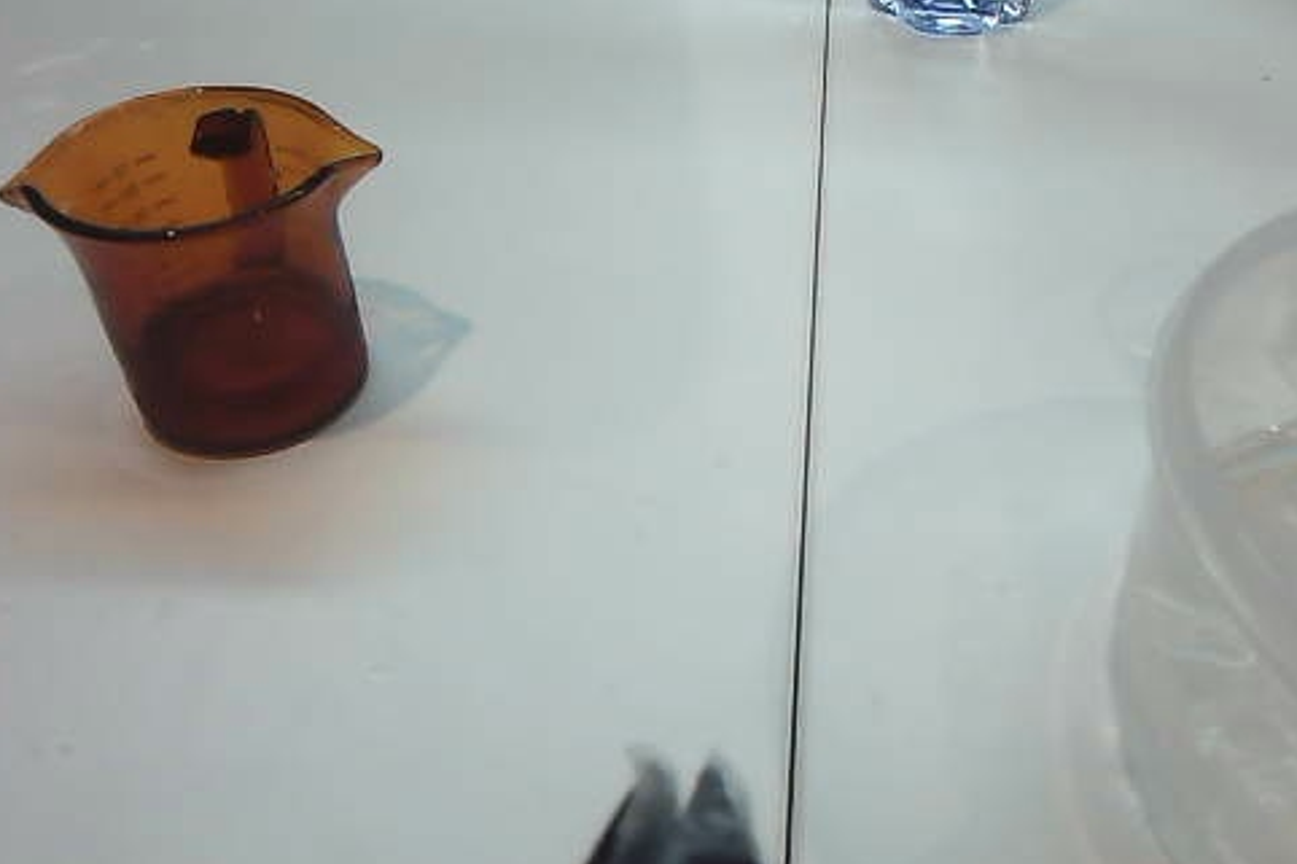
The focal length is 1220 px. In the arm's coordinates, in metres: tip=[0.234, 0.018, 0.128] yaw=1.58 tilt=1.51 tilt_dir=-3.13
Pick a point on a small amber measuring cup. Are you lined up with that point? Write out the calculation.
Small amber measuring cup: pixel (189, 197)
Spot straight below the gripper: below the picture
Offset right in the picture ≈ -0.127 m
Offset up in the picture ≈ 0.175 m
Picture right, in the arm's axes = (cos(yaw), sin(yaw)) = (cos(1.58), sin(1.58)) = (-0.009, 1.000)
Picture up, in the arm's axes = (-sin(yaw), cos(yaw)) = (-1.000, -0.009)
Move = offset right × picture right + offset up × picture up = -0.127 × (-0.009, 1.000) + 0.175 × (-1.000, -0.009) = (-0.174, -0.129) m
Goal = tip + move = (0.234, 0.018) + (-0.174, -0.129) = (0.060, -0.111) m
Length of the move = √((-0.174)² + (-0.129)²) = 0.217 m
Lined up (within 0.02 m)? 0.217 ≥ 0.02, so no
